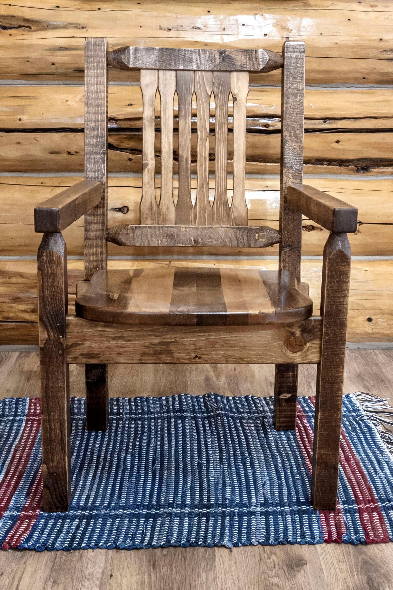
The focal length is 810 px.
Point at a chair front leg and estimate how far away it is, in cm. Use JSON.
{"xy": [53, 372], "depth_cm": 170.0}
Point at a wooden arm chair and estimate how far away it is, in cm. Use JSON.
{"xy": [194, 292], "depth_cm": 176.6}
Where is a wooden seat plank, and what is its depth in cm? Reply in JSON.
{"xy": [194, 297], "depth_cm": 172.7}
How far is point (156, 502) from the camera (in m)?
1.79
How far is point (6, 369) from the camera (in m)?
2.56
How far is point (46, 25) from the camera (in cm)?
249.6
